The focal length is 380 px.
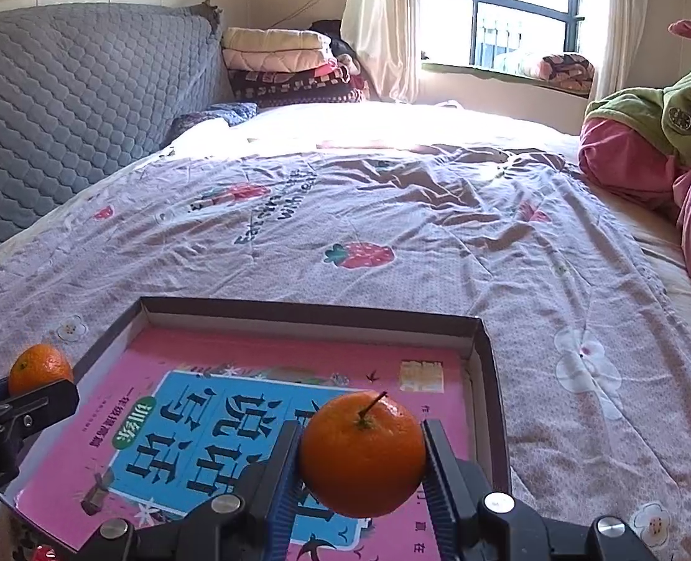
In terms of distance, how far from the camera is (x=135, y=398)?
0.253 meters

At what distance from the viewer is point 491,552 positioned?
56 millimetres

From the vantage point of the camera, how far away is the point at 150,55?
103.8 centimetres

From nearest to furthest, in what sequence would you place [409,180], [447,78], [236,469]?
[236,469], [409,180], [447,78]

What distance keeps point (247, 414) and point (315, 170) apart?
0.513 metres

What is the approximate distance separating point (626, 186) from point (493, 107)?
214.2 cm

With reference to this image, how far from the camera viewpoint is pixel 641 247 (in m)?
0.461

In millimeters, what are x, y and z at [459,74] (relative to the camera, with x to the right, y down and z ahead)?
(777, -1496, 2367)

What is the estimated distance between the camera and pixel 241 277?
39.7 cm

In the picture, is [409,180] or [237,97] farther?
[237,97]

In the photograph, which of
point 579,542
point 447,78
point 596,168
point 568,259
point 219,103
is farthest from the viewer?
point 447,78

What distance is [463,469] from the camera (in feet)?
0.268

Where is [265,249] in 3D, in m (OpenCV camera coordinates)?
(-0.092, -0.037, 0.439)

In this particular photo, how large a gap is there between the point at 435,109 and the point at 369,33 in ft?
4.288

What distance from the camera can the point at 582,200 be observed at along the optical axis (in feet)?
1.747

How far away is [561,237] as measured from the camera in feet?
1.480

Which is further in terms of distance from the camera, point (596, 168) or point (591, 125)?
point (591, 125)

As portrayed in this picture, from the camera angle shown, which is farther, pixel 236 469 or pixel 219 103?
pixel 219 103

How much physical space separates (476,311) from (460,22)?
11.115 ft

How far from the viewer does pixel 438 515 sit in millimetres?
76

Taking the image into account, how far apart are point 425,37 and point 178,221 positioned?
10.133 feet

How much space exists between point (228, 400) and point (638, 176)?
33.05 inches

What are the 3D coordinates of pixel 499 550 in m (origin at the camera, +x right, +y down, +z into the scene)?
(0.029, 0.050, 0.055)
